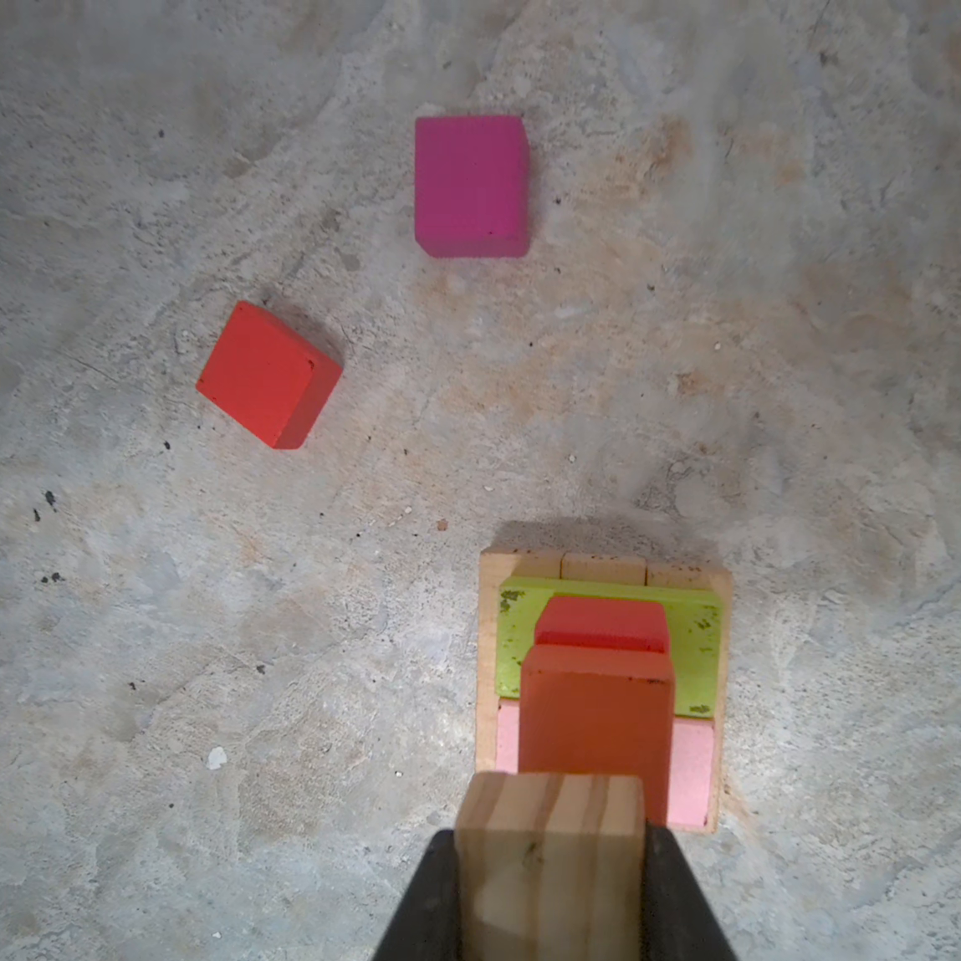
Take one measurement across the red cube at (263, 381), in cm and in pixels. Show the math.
Actual size ≈ 3.1 cm
Opposite edges: (235, 420), (298, 336)
Size in the image = √((298 - 235)² + (420 - 336)²) = 105 px
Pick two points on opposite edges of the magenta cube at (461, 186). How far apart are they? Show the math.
Actual size ≈ 3.2 cm
Opposite edges: (415, 186), (528, 186)
Size in the image = 528 - 415 = 113 px
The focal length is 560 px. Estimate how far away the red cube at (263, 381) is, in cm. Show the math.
Distance = focal length × actual size / size in the image = 560 × 3.1 / 105 = 16.5 cm
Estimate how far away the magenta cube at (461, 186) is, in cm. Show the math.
Distance = focal length × actual size / size in the image = 560 × 3.2 / 113 = 15.9 cm
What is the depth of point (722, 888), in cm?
18.7
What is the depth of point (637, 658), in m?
0.114
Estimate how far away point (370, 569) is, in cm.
18.8
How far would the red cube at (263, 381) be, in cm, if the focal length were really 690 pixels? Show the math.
Distance = focal length × actual size / size in the image = 690 × 3.1 / 105 = 20.4 cm
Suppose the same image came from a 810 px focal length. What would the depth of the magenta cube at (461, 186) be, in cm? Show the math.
Distance = focal length × actual size / size in the image = 810 × 3.2 / 113 = 22.9 cm
